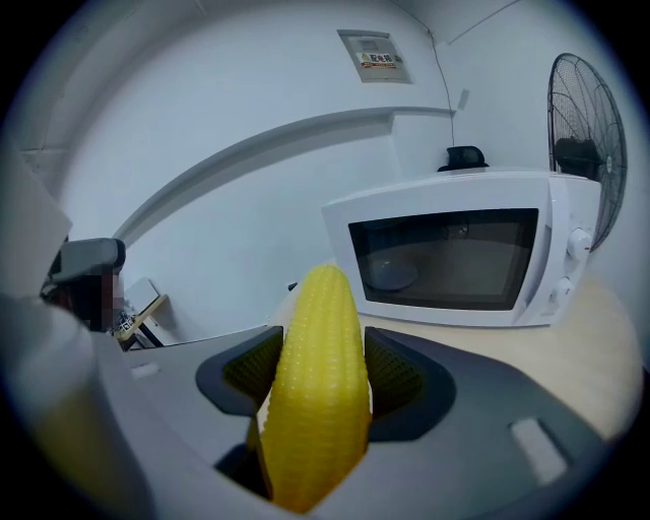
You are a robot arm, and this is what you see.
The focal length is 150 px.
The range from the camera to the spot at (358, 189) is 41.1 in.
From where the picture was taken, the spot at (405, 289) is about 9.7 in away.
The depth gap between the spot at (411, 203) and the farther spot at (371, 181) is 34.0 in.
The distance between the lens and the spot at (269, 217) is 40.5 in.
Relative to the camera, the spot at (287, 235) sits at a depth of 43.0 in.
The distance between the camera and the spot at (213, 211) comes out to 37.3 in.
